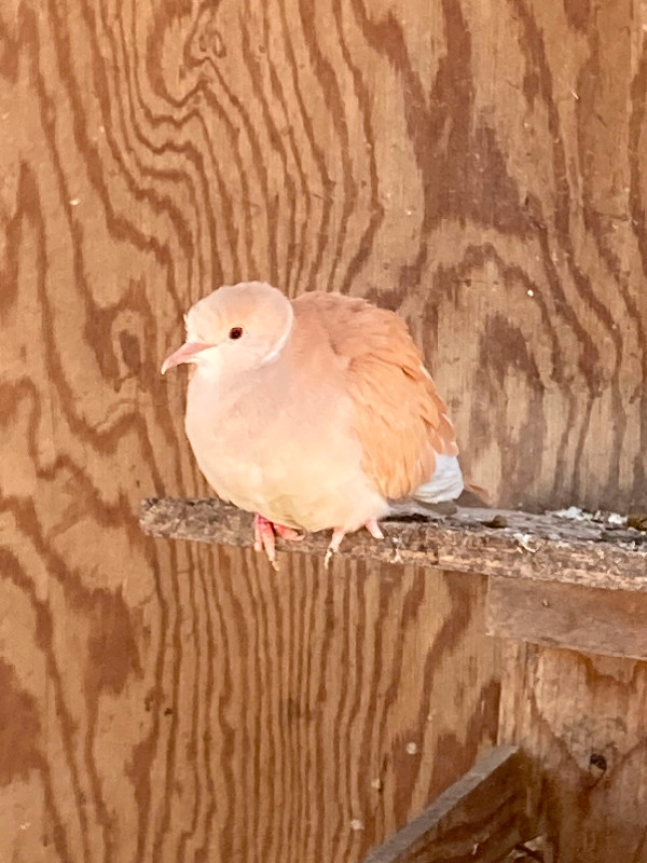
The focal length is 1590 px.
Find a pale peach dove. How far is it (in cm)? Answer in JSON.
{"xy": [313, 411], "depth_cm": 66.5}
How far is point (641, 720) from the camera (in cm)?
77.9
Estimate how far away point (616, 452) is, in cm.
79.6
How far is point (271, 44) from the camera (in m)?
0.82
